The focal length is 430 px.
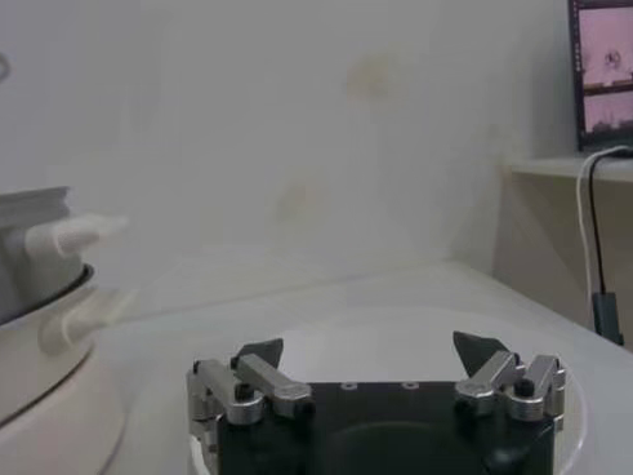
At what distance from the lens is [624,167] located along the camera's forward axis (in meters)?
0.50

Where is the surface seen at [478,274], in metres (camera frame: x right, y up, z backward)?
(0.258, -0.058, -0.655)

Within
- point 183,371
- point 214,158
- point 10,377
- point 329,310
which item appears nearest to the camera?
point 10,377

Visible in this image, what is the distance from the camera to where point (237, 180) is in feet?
2.21

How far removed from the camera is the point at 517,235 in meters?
0.77

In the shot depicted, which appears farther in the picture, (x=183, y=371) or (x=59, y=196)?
(x=183, y=371)

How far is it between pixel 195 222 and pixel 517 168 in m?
0.55

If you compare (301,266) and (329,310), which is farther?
(301,266)

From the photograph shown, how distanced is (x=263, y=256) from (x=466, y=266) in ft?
1.12

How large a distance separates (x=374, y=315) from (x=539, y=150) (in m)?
0.49

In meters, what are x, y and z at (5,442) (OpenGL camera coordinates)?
(-0.187, -0.123, -0.267)

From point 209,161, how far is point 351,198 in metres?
0.23

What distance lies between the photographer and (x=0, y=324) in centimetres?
26.4

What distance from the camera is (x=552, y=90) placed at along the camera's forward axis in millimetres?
736

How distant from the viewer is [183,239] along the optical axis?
678 millimetres

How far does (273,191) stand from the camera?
687mm

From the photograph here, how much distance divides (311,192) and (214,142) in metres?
0.17

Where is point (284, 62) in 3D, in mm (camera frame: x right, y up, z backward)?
(-48, 265, -654)

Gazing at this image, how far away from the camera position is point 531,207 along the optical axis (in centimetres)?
76.5

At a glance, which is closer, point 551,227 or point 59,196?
point 59,196

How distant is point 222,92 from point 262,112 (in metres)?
0.06

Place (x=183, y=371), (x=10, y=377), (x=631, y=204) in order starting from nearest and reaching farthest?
(x=10, y=377)
(x=183, y=371)
(x=631, y=204)

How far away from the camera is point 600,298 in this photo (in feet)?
1.71
